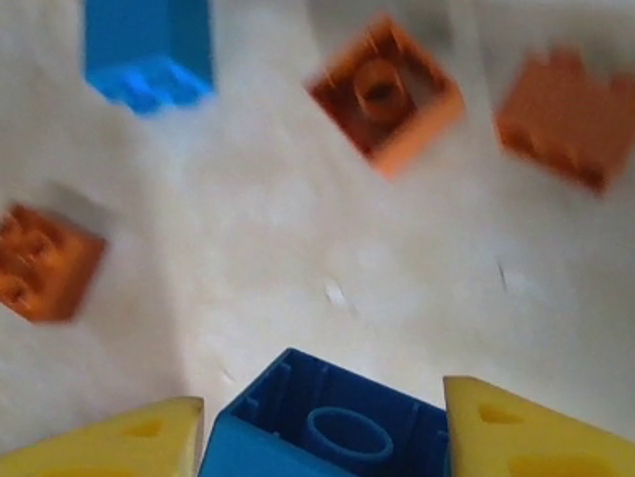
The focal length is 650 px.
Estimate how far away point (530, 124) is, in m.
0.155
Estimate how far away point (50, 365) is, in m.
0.224
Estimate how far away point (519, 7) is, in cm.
19.4
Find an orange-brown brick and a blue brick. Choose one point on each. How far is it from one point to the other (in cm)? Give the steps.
Orange-brown brick: pixel (38, 268), depth: about 21.0 cm
Blue brick: pixel (326, 463), depth: about 7.5 cm
Gap across the image: about 8.8 cm
Depth gap = 21.0 - 7.5 = 13.5 cm
Total distance = sqrt(gap across the image^2 + depth gap^2) = sqrt(8.8^2 + 13.5^2) = 16.1 cm
